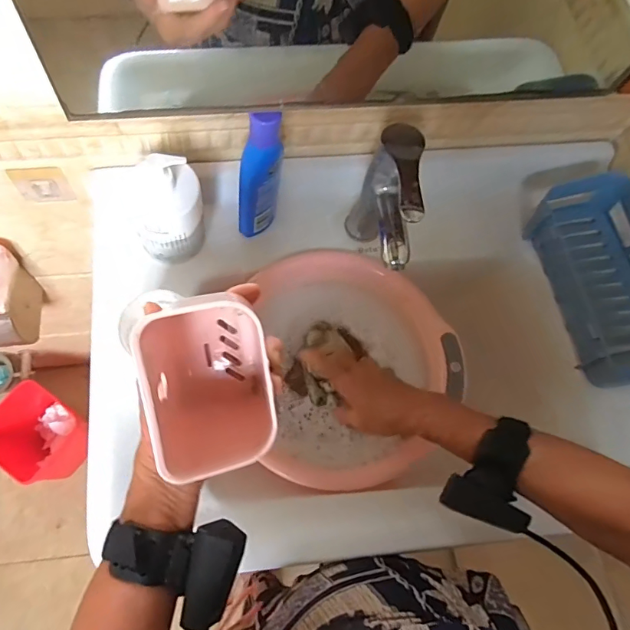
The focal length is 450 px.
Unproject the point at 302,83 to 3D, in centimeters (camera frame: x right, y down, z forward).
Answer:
(-3.0, -39.3, 79.6)

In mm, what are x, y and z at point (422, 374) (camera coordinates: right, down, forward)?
(131, 77, 600)

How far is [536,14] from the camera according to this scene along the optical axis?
895 mm

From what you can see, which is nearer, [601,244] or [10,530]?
[601,244]

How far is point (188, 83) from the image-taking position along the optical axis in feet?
2.301

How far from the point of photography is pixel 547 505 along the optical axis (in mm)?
413

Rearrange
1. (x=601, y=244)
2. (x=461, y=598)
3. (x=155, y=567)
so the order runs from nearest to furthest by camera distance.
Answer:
(x=155, y=567) < (x=461, y=598) < (x=601, y=244)

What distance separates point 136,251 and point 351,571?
1.490 ft

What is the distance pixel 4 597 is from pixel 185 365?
3.917 feet

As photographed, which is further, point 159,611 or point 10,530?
point 10,530

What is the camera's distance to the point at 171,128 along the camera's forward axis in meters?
0.533

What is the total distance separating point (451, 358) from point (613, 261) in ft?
0.934

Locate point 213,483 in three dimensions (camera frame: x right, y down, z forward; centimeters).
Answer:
(-11.6, 18.7, 48.5)

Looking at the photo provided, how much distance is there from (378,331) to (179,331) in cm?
34.4

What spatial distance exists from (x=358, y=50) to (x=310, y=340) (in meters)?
0.385

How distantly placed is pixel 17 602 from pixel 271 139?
129.1 cm

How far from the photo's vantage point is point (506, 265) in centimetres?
68.9

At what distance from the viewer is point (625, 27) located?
74.4 centimetres

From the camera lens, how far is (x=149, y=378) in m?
0.232

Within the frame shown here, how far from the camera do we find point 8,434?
3.116 feet

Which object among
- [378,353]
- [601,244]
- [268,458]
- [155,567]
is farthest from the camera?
[601,244]

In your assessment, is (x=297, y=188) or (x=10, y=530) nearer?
(x=297, y=188)

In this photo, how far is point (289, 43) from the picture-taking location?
0.732 m
